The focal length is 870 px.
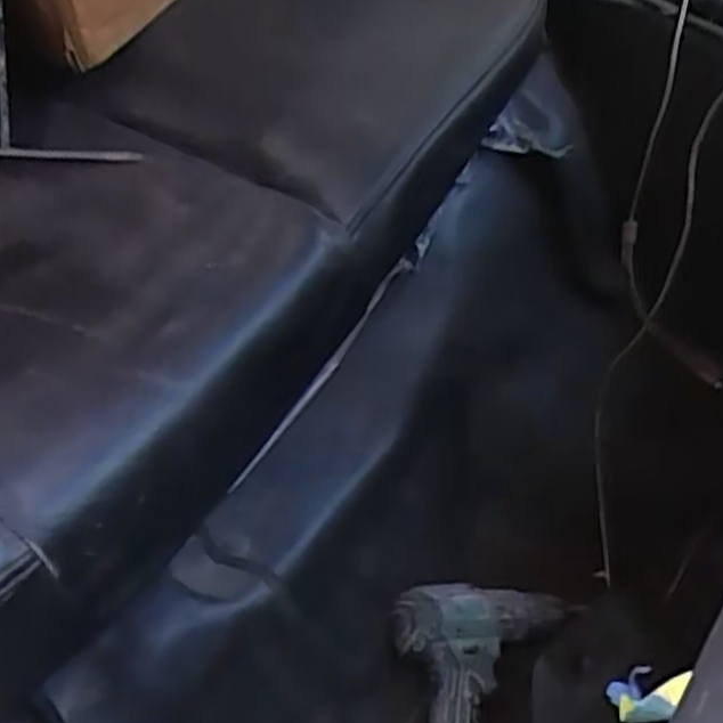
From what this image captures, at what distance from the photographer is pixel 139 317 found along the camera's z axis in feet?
1.824

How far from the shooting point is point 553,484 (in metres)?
0.792

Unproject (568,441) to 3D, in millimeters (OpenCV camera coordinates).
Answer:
(182, 71, 772)

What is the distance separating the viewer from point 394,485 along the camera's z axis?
2.326 feet

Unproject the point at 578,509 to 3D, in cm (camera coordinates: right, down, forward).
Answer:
(19.8, 13.5, 80.2)

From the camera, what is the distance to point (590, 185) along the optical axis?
0.810 metres

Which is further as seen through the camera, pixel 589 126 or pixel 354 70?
pixel 589 126

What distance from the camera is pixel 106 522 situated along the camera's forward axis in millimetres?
499

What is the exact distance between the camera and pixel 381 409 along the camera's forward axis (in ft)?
2.299

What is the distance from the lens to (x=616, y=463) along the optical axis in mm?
790

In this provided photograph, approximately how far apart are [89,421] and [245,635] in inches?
8.23

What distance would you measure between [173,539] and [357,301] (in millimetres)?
237

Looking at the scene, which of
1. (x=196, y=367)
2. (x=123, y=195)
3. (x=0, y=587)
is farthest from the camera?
(x=123, y=195)

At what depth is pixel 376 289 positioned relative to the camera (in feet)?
2.238

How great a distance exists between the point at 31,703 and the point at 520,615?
409mm

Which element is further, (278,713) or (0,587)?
(278,713)

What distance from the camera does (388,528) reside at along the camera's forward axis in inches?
28.06

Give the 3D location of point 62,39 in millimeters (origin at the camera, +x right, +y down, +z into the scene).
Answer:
(-237, -255, 680)

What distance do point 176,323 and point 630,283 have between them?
19.38 inches

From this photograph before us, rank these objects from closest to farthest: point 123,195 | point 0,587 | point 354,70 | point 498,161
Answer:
1. point 0,587
2. point 354,70
3. point 123,195
4. point 498,161

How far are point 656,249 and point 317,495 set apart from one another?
0.444 m

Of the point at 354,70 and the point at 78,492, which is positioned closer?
the point at 78,492
